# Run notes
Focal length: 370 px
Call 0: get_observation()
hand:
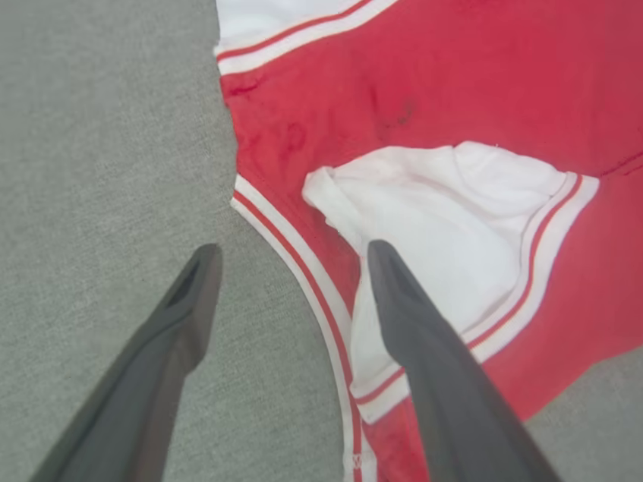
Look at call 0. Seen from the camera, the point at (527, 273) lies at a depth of 19.0 centimeters.
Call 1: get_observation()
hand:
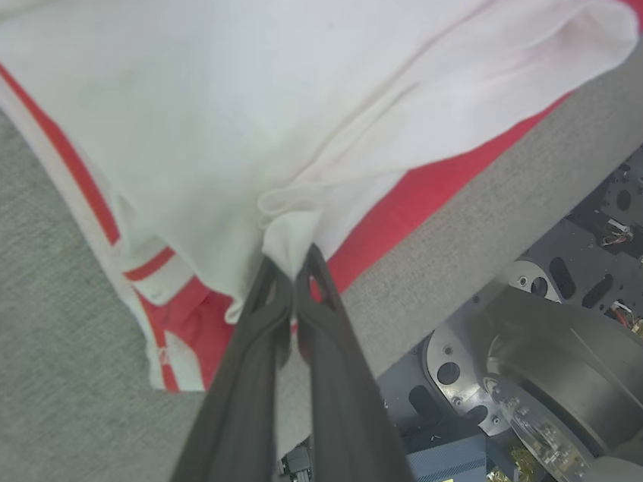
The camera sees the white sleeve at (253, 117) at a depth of 9.8 centimeters.
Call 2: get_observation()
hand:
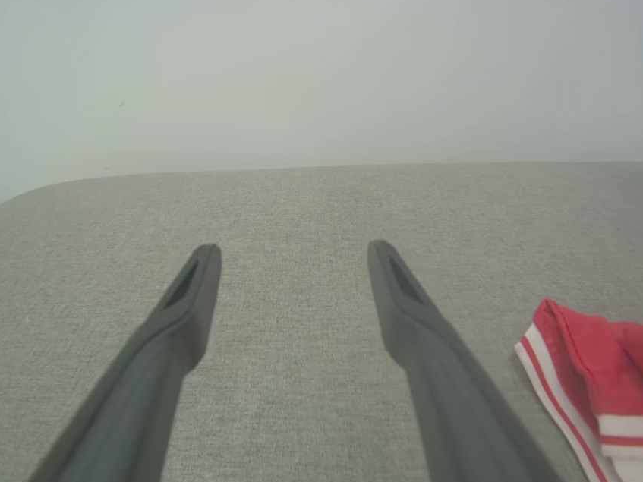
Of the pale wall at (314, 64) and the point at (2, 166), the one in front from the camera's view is the pale wall at (314, 64).
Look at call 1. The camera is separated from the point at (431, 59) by 10.9 centimeters.
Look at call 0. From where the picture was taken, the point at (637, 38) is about 22.6 centimeters away.
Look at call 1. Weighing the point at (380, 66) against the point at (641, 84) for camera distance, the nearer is the point at (380, 66).
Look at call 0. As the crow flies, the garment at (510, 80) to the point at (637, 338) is 16.0 centimeters.
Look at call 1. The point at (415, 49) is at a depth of 10.7 centimeters.
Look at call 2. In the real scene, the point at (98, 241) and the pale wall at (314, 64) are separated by 39.9 centimeters, point to point.
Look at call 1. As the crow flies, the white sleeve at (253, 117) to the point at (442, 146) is 6.1 centimeters.
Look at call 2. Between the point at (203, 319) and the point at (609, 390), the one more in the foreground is the point at (203, 319).
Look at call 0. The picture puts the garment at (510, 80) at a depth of 21.5 centimeters.
